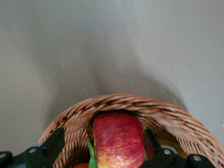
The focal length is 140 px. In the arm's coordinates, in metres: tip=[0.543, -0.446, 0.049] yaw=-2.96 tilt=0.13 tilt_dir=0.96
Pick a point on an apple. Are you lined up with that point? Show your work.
Apple: at (118, 139)
Where the gripper would land: (104, 136)
Error right in the picture: about 0.019 m
Error up in the picture: about 0.013 m (measured parallel to the ground, though from here the point appears below the landing spot)
Picture right, in the arm's axes = (cos(yaw), sin(yaw)) = (cos(-2.96), sin(-2.96)) = (-0.984, -0.181)
Picture up, in the arm's axes = (-sin(yaw), cos(yaw)) = (0.181, -0.984)
Move = error right * picture right + error up * picture up = 0.019 * (-0.984, -0.181) + 0.013 * (0.181, -0.984) = (-0.016, -0.016) m
Goal = tip + move = (0.543, -0.446) + (-0.016, -0.016) = (0.527, -0.462) m
Distance to move = sqrt((-0.016)^2 + (-0.016)^2) = 0.023 m
Lined up (within 0.02 m)? 0.023 >= 0.02, so no
